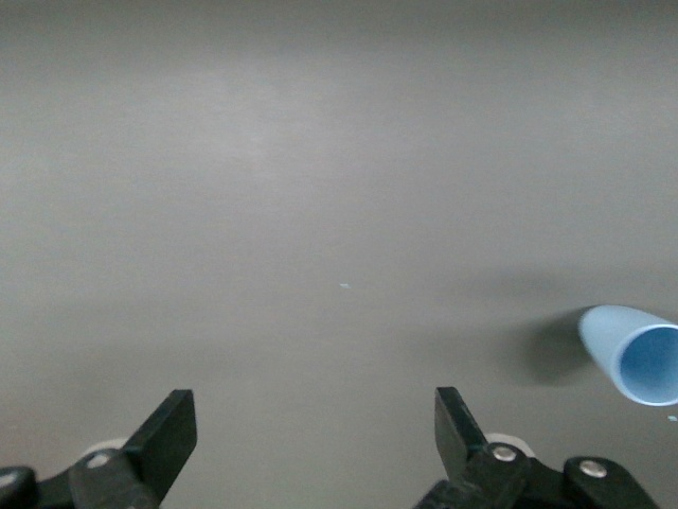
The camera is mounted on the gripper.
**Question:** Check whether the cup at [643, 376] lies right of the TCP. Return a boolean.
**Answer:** True

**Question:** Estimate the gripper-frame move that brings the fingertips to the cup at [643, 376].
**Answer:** 32.6 centimeters right, then 8.4 centimeters down, then 25.7 centimeters forward

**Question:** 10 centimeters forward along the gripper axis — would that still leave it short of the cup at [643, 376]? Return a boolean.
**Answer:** True

